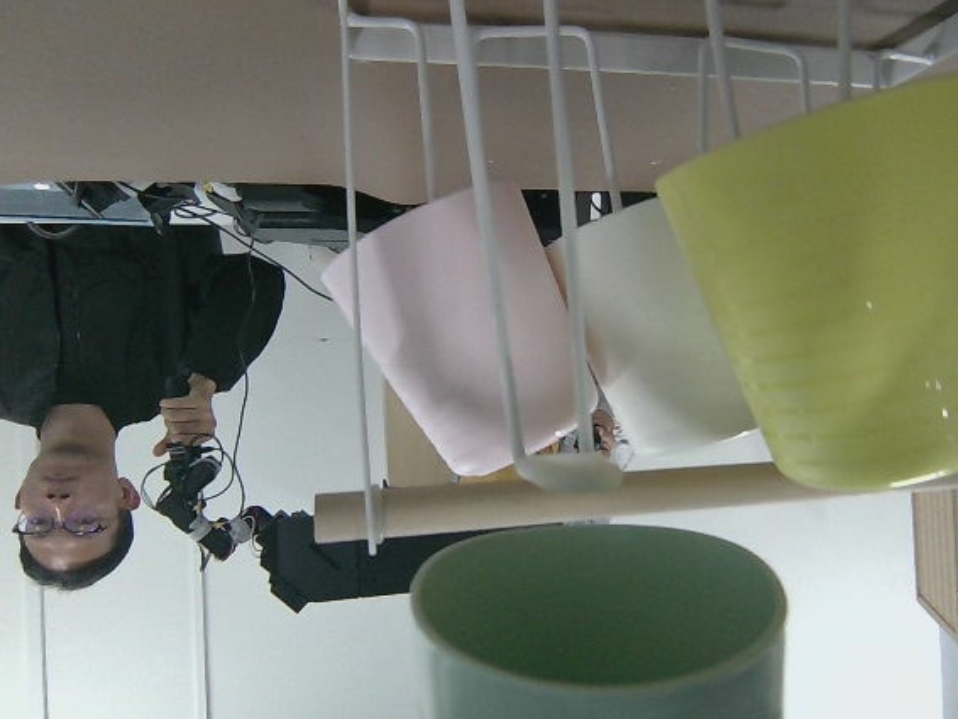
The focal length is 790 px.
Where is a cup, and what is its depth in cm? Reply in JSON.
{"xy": [578, 640], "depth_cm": 17.1}
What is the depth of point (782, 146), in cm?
16.3
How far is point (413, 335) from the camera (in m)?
0.262
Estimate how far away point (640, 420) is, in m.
0.285
